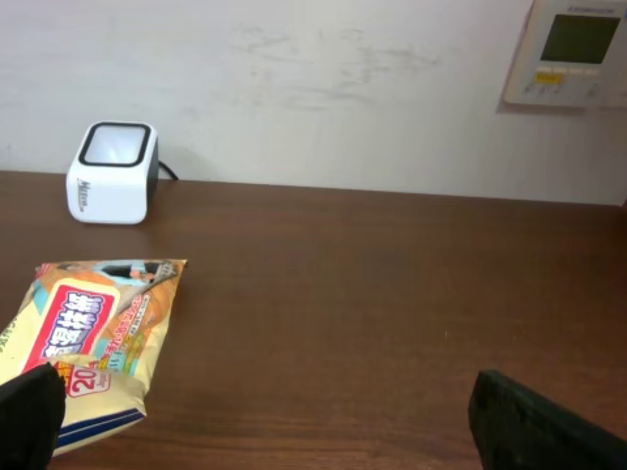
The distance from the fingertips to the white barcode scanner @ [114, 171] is 43.1 cm.
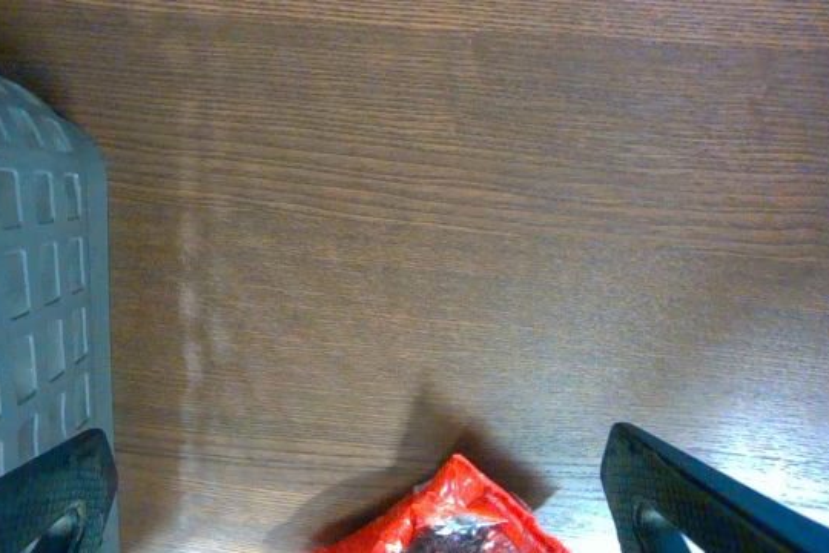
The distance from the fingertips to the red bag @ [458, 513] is 21.3 cm.
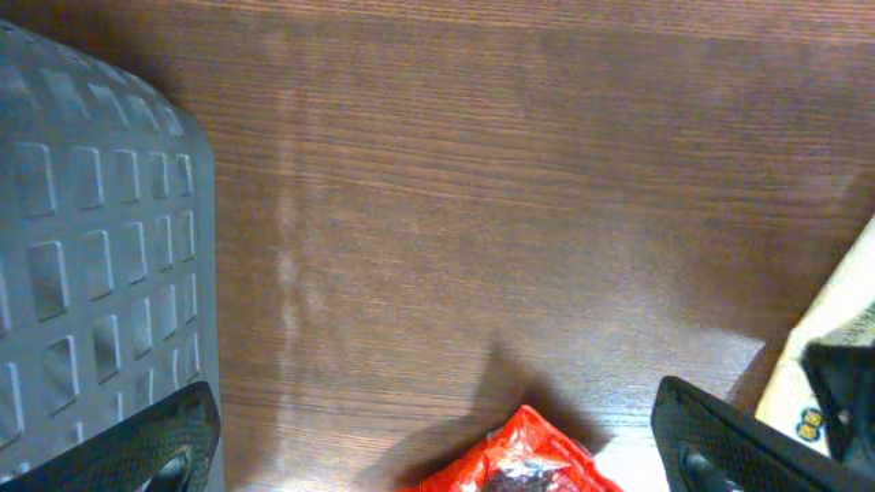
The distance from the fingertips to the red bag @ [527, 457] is 21.3 cm.
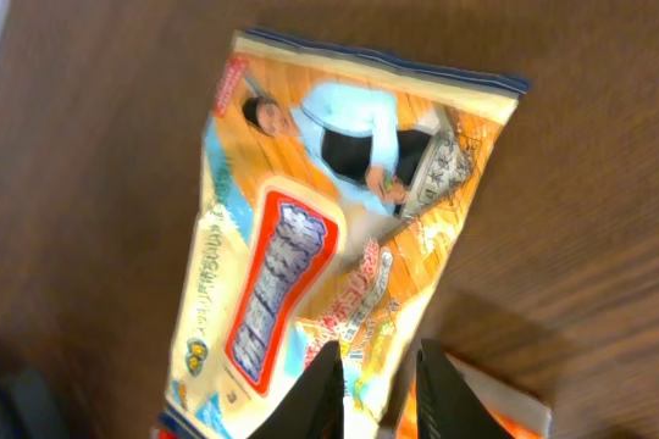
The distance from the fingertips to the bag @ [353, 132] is 8.6 cm.
